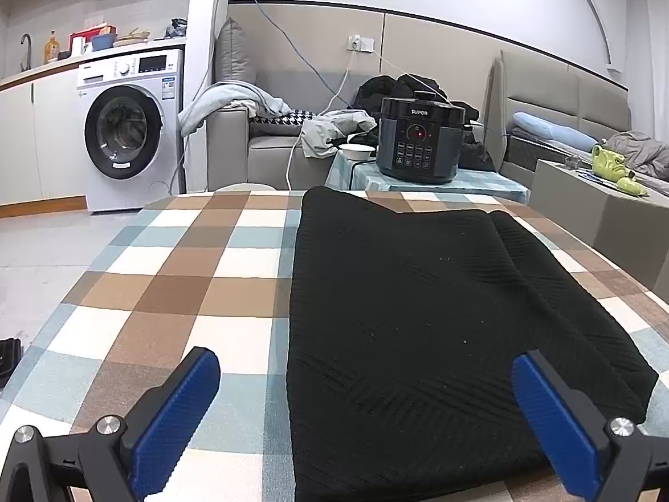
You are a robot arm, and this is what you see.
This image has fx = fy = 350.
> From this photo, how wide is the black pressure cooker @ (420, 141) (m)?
0.284 m
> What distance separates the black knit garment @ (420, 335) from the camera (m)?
0.274 m
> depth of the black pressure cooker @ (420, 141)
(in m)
1.089 m
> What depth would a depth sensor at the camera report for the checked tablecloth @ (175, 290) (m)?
0.311 m
